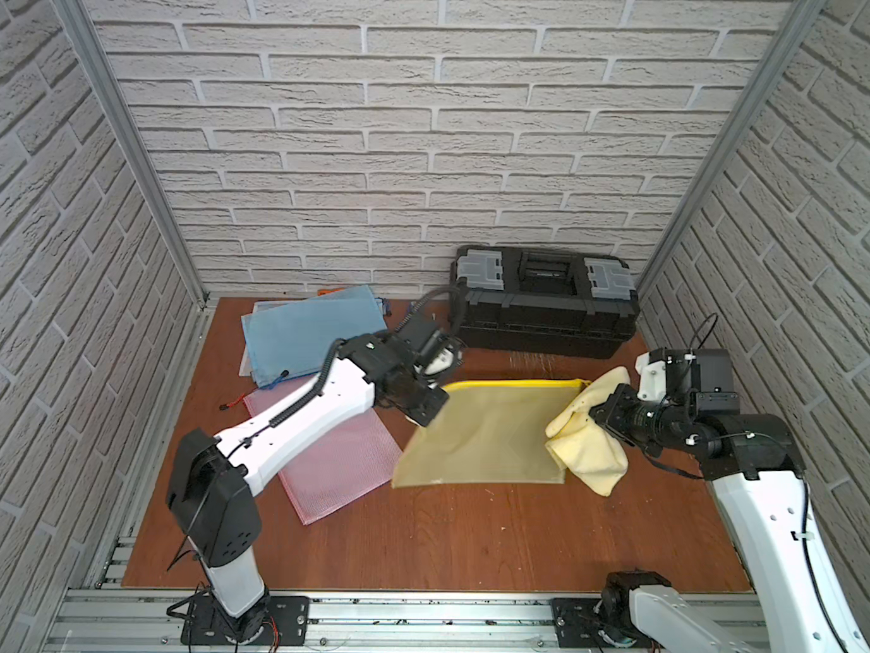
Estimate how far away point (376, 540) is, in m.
0.840
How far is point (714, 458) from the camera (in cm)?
47.2
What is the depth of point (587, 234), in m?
1.128
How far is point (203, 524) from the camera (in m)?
0.467
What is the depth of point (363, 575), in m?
0.805
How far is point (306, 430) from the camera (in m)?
0.493
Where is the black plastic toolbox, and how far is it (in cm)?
(553, 301), 99.0 cm
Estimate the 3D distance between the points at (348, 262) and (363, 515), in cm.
61.8
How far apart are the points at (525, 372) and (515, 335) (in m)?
0.110
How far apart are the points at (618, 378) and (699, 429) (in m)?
0.276
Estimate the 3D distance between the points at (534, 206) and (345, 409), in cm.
75.9
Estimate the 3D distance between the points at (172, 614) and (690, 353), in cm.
83.7
